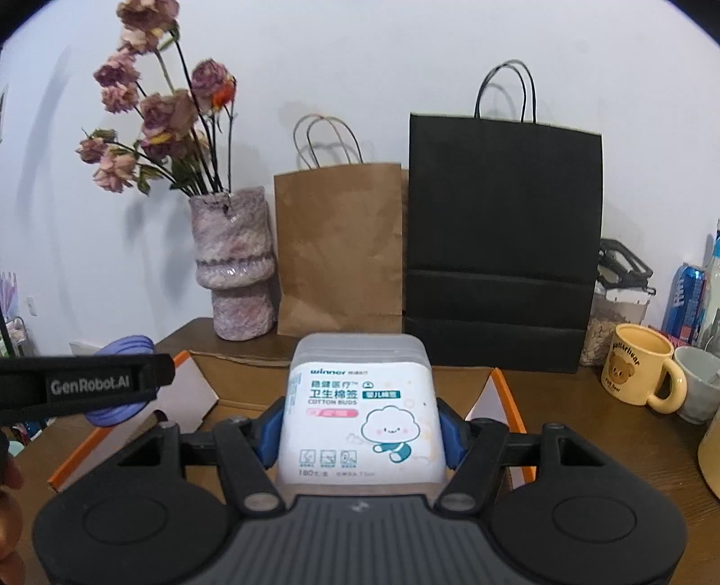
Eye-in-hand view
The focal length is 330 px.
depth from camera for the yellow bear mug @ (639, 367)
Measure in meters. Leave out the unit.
0.311
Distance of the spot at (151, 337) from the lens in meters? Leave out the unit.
0.763
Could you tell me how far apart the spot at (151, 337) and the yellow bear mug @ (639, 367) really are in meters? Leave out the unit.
1.014
